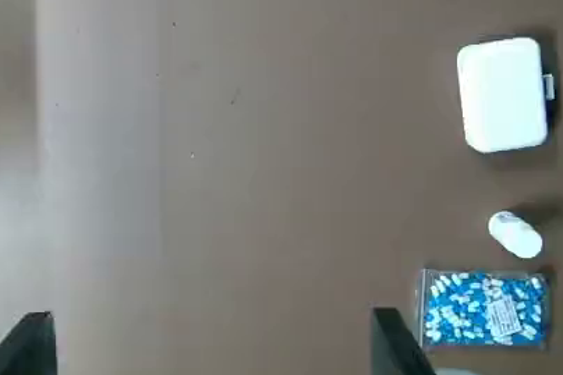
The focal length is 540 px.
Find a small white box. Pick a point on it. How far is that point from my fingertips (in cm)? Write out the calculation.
Where the fingertips would meet: pixel (217, 314), depth ≈ 15.6 cm
Small white box: pixel (503, 94), depth ≈ 52.0 cm
Forward = object depth − fingertip depth = 52.0 − 15.6 = 36.4 cm
Right of the fingertips ≈ 25.7 cm
Down from the fingertips ≈ -8.5 cm
Distance = √(forward² + right² + down²) = √(36.4² + 25.7² + (-8.5)²) = 45.4 cm
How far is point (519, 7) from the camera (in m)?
0.544
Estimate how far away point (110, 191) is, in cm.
59.0
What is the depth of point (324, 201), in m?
0.580
